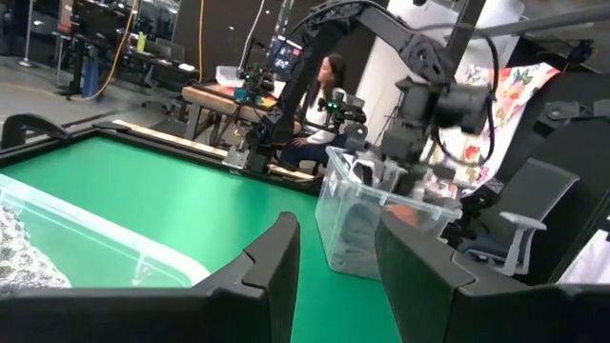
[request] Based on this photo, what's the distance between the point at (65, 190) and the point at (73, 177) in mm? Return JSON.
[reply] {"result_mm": 56}
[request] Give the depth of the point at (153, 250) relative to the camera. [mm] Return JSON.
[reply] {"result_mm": 122}
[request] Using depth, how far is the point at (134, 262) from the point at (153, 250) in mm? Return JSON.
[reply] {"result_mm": 9}
